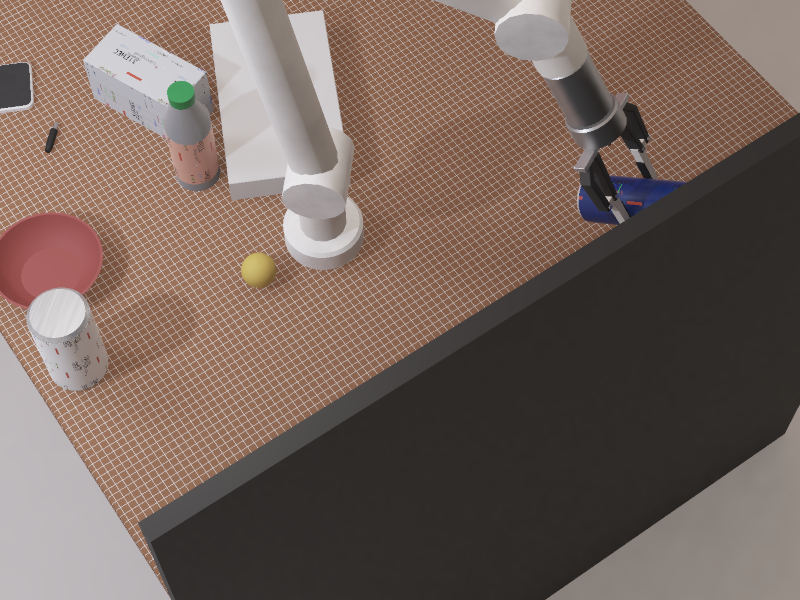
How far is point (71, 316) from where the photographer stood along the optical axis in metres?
1.596

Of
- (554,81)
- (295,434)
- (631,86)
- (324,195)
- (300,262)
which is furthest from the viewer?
(631,86)

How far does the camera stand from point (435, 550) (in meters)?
1.722

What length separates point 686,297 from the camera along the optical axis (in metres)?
1.576

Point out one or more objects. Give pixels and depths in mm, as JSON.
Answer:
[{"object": "box", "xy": [140, 77], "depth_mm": 1802}, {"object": "ball", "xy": [258, 270], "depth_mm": 1720}]

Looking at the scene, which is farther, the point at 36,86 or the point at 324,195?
the point at 36,86

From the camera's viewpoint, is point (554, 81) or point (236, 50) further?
point (236, 50)

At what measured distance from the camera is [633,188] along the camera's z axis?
162.9 centimetres

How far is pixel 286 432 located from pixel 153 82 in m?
0.666

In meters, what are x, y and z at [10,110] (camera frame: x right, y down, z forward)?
(-0.473, -0.230, 1.869)

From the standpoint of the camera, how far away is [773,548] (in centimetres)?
228.3

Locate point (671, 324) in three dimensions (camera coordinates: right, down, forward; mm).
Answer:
(285, 26, 1614)

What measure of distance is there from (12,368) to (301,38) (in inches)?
33.76

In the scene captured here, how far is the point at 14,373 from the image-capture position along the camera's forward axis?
2.431m

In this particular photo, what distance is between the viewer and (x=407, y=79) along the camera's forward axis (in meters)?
1.894

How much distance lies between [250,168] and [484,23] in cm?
37.2

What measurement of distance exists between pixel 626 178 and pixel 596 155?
97 millimetres

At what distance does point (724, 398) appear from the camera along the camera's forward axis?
1.984m
